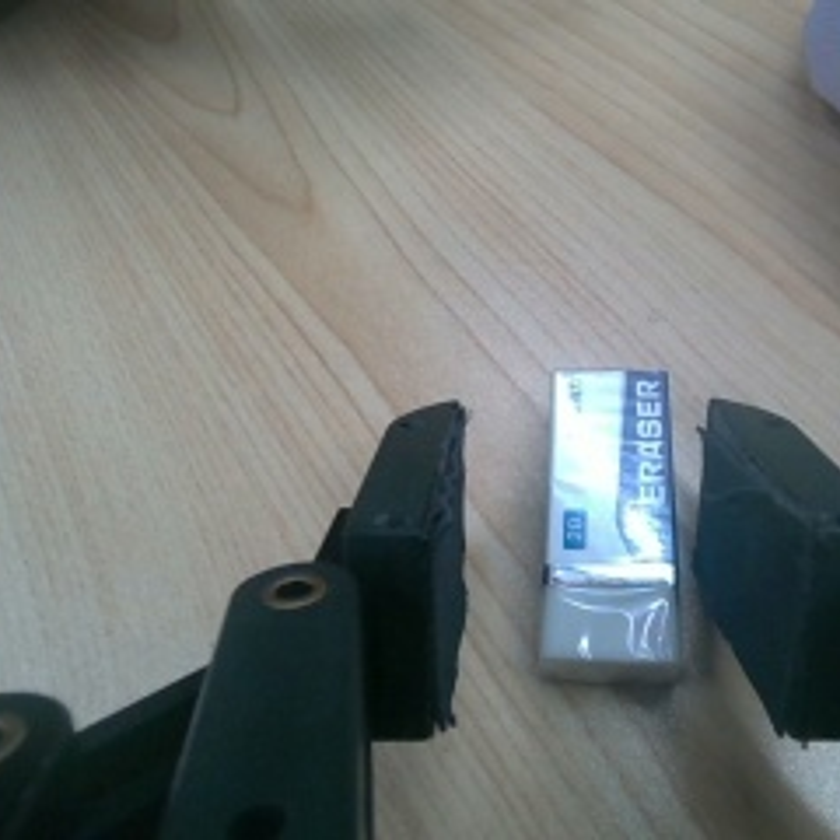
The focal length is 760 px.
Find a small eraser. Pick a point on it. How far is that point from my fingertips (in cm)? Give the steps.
Where the fingertips would meet: at (580, 462), depth ~ 11.2 cm
Small eraser: at (610, 607), depth ~ 9.6 cm
Ahead = object depth - fingertip depth = 9.6 - 11.2 = -1.6 cm
Right of the fingertips ~ 0.3 cm
Down from the fingertips ~ 1.7 cm
Distance = sqrt(ahead**2 + right**2 + down**2) = sqrt((-1.6)**2 + 0.3**2 + 1.7**2) = 2.4 cm
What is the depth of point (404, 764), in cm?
9.8
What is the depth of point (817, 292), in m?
0.132
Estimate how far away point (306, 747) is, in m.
0.051
